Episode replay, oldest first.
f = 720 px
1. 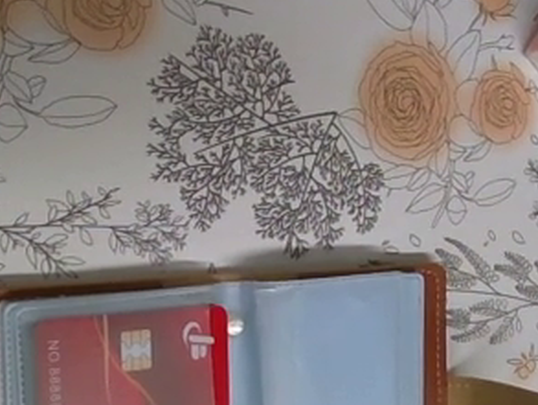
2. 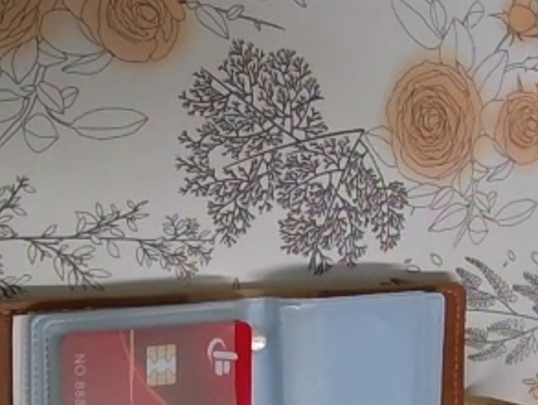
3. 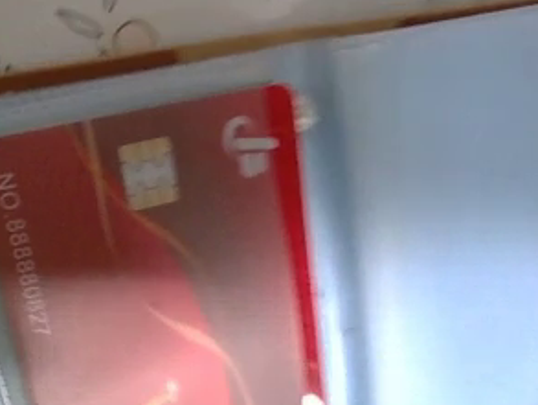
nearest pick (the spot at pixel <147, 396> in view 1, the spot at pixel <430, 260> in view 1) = spot at pixel <147, 396> in view 1
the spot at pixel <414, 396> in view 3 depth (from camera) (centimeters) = 15
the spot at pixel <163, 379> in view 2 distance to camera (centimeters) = 19
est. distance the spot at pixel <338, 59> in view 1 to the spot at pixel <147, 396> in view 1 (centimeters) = 12
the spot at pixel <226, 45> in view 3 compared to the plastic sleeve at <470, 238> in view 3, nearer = spot at pixel <226, 45> in view 3
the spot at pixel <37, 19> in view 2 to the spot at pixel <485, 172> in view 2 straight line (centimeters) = 16
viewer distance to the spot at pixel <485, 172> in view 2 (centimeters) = 26
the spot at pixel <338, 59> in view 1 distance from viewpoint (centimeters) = 23
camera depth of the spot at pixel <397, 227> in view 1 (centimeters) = 24
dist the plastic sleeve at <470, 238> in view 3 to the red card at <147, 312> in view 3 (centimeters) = 7
